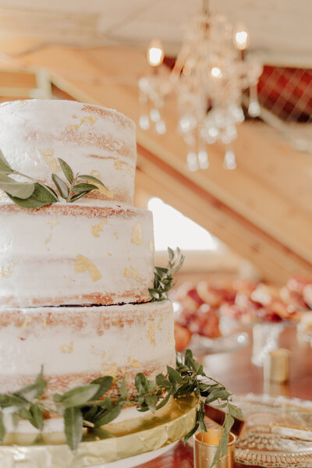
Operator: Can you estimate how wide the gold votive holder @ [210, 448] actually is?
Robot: 5 centimetres.
